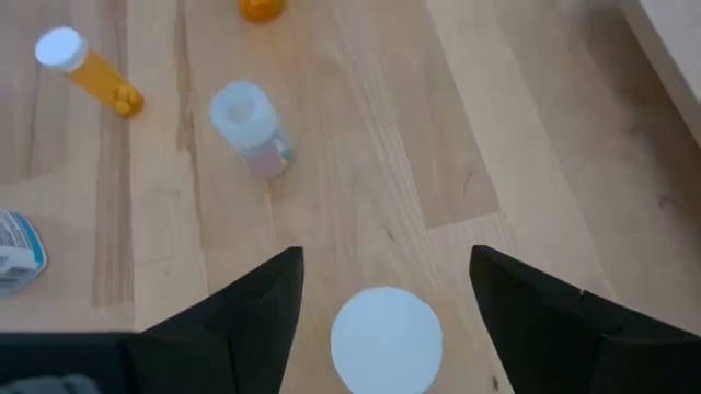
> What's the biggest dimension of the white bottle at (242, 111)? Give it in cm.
approximately 6.2 centimeters
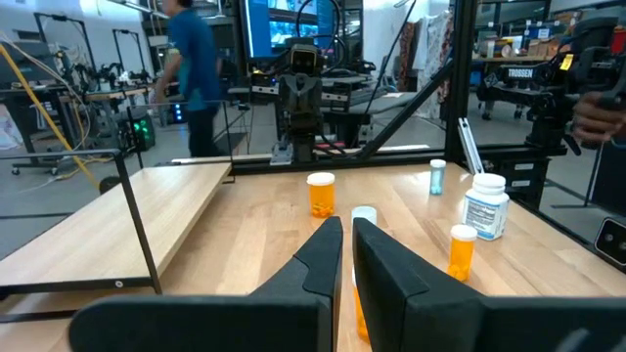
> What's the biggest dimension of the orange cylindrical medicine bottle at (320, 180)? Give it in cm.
approximately 7.4 centimeters
